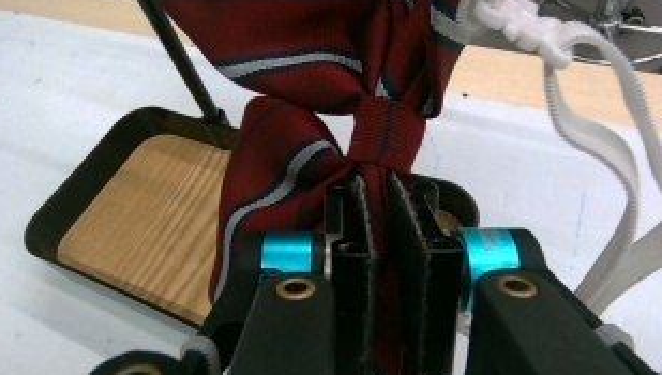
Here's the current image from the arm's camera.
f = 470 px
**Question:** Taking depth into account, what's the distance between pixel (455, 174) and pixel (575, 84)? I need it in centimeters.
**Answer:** Approximately 11 cm.

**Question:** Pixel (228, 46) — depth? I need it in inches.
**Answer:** Close to 4 in.

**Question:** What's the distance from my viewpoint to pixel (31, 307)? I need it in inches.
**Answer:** 9 in or so.

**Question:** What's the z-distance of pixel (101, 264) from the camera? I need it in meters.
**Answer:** Its depth is about 0.23 m.

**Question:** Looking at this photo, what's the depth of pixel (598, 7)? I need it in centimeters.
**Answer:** It's about 104 cm away.

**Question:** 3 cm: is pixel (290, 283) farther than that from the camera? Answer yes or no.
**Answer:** Yes.

